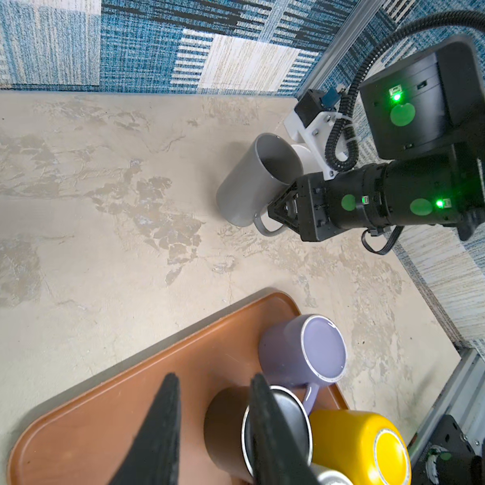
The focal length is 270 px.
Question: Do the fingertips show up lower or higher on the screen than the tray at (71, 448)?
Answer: In the photo, the fingertips appear higher than the tray at (71, 448).

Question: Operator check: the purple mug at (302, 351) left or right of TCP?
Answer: Right, as far as I can tell.

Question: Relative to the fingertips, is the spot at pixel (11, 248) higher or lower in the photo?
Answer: In the photo, the spot at pixel (11, 248) appears higher than the fingertips.

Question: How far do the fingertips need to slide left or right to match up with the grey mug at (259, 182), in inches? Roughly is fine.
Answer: Something like 2 inches right.

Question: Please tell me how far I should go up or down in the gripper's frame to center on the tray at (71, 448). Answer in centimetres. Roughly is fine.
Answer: You'd move 21 centimetres down.

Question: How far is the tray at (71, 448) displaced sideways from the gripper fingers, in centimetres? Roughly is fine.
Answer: My estimate is 15 centimetres left.

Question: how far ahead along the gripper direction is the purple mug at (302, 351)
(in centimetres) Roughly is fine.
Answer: 17 centimetres in the pointing direction.

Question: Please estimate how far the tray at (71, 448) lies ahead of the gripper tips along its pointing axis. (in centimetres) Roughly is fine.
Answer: I'd say 9 centimetres.

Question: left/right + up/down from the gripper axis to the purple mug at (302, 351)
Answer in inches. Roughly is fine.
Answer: Go 4 inches right and 7 inches down.

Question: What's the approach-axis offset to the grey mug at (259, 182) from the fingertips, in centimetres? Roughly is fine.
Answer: 29 centimetres ahead.

